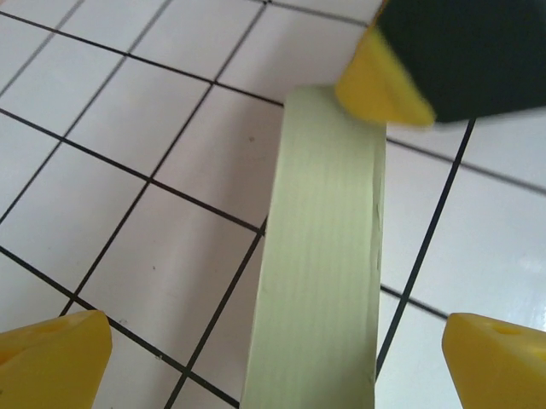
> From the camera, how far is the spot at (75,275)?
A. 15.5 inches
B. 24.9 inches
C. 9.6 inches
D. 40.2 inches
C
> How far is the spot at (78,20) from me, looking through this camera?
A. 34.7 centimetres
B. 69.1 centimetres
A
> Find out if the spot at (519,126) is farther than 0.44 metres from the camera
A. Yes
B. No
B
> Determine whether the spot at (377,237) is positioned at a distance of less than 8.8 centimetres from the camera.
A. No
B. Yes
A
